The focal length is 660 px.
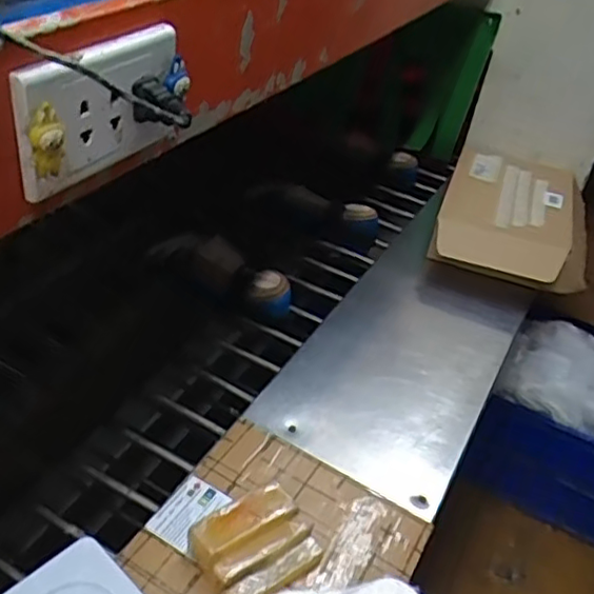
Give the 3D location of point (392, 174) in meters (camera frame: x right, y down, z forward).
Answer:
(0.196, -0.253, 1.355)

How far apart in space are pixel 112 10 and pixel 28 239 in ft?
2.95

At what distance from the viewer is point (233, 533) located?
0.59 meters

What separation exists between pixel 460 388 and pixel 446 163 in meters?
0.77

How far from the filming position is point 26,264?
119.6cm

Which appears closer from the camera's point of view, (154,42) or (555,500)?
(154,42)

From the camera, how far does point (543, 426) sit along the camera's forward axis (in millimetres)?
1532

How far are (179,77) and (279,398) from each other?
0.47m

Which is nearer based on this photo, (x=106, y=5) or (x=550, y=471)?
(x=106, y=5)

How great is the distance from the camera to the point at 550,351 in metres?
1.51

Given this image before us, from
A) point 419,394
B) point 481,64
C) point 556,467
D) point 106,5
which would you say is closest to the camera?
point 106,5

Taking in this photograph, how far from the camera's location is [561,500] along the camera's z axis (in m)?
1.64

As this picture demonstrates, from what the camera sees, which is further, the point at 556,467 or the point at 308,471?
the point at 556,467

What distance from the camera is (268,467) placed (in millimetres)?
696

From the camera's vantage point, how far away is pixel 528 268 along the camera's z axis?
99.4 cm

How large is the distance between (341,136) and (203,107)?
0.92m

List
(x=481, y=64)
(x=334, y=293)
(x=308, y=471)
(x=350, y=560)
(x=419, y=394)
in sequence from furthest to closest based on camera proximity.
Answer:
1. (x=481, y=64)
2. (x=334, y=293)
3. (x=419, y=394)
4. (x=308, y=471)
5. (x=350, y=560)

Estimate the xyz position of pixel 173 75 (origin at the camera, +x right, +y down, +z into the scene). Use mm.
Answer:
(-74, -133, 392)

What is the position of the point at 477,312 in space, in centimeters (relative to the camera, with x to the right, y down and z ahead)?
(27.7, 2.3, 101.4)

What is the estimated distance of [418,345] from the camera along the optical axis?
36.24 inches

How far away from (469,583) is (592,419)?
1.621 ft

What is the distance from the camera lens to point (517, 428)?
1.56 metres

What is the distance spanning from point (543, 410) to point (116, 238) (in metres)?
1.02
